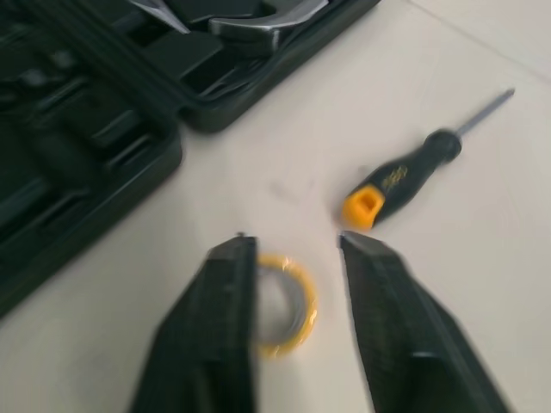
how far the point at 93,95 from the point at 104,231
Use cm. Answer in a sentence. The point at 104,231 lies at a distance from the point at 93,95 of about 7.8 cm.
Depth estimate for the point at 93,95, please. Use cm. Answer in a sentence. The depth of the point at 93,95 is 19.0 cm.
How far off is the point at 221,106 from whoever took this picture? Use cm. Answer in a sentence. Looking through the camera, the point at 221,106 is about 19.0 cm away.
